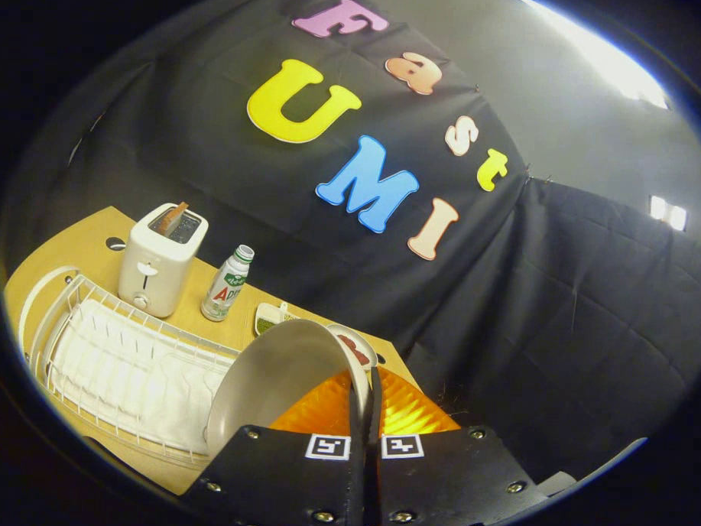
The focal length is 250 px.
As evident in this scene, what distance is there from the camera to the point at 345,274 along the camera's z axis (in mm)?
968

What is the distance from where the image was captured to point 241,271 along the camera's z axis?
0.443 metres

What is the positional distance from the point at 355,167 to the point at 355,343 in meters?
0.664

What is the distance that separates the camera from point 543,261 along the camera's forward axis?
94.5 centimetres

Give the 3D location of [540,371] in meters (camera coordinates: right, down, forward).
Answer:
(0.785, 0.518, 0.726)

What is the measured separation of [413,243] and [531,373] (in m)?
0.851

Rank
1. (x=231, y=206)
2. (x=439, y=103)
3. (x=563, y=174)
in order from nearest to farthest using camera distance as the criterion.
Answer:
(x=231, y=206)
(x=439, y=103)
(x=563, y=174)

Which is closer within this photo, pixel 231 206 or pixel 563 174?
pixel 231 206

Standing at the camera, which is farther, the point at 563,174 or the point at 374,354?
the point at 563,174

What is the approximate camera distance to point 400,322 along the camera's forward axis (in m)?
1.202

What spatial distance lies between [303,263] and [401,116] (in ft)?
2.380

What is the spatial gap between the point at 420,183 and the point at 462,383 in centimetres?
104.7

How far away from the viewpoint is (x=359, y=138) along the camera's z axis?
0.758 m

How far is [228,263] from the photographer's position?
1.432 feet

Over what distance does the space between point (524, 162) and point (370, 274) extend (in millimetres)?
1207

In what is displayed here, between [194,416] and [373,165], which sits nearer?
[194,416]

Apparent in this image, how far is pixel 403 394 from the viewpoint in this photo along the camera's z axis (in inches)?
3.86

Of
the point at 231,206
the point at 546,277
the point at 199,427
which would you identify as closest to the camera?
the point at 199,427

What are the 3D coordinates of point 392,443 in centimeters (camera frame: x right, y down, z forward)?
(1.2, 6.4, 5.7)

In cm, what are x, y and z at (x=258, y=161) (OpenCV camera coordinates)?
(-28.4, -35.4, 67.1)

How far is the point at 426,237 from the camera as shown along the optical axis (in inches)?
41.36

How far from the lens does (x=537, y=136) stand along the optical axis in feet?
3.228

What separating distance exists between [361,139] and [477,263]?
91.7 cm
